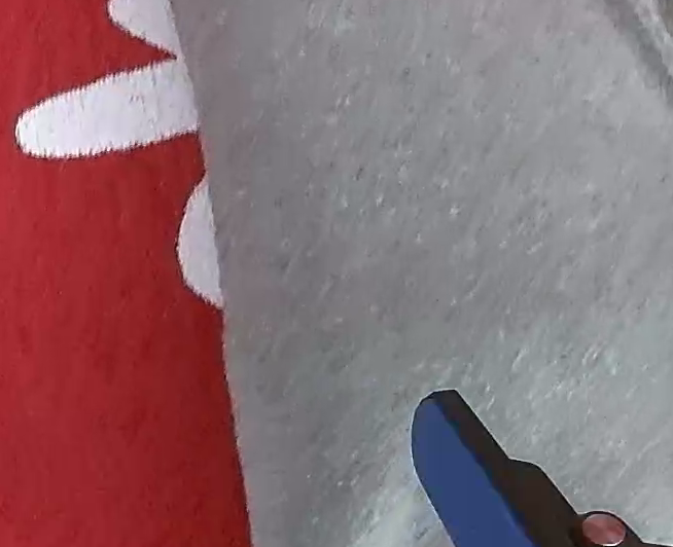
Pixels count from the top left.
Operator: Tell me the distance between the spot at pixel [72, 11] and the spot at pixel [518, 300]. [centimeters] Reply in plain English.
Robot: Estimated: 16.5 centimeters.
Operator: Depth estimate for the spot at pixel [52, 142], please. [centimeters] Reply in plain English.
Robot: 17.6 centimeters from the camera.
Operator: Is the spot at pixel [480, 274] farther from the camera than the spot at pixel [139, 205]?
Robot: no
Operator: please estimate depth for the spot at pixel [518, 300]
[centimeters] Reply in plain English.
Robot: 15.4 centimeters or so.
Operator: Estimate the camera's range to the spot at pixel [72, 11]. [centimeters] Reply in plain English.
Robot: I'd estimate 18.5 centimeters.
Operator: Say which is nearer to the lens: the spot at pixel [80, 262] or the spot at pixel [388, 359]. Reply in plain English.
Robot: It looks like the spot at pixel [388, 359] is nearer.
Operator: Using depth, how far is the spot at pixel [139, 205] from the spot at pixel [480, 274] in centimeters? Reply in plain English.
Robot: That's roughly 9.9 centimeters.
